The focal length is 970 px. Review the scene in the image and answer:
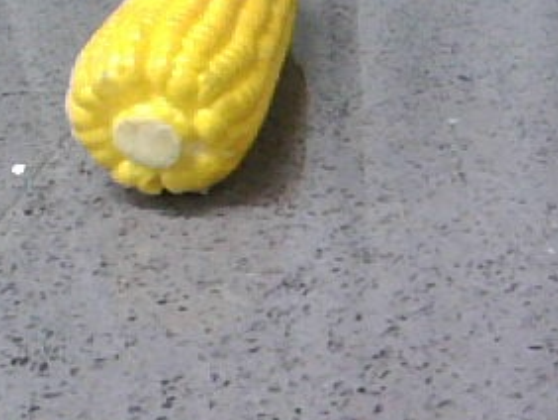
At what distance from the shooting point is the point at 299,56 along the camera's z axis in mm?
369

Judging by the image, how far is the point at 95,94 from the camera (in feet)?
0.857

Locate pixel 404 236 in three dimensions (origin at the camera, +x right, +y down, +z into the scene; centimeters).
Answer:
(3.3, 0.7, 25.7)

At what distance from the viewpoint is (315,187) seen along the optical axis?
0.284 metres

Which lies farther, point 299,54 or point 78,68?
point 299,54

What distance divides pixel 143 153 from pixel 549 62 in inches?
6.48

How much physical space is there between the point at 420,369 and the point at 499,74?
0.546 feet

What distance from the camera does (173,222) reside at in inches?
10.70

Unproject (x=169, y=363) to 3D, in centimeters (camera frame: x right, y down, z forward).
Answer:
(-2.4, 3.4, 21.9)

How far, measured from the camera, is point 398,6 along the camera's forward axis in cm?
40.9

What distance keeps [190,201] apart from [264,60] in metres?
0.046

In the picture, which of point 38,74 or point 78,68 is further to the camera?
point 38,74

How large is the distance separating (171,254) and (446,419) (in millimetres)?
93

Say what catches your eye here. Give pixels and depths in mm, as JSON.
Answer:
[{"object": "corn", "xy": [192, 46], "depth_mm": 264}]

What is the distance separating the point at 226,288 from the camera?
9.55 inches

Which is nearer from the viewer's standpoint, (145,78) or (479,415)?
(479,415)

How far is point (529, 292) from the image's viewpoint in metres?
0.230

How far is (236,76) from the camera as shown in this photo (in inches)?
10.49
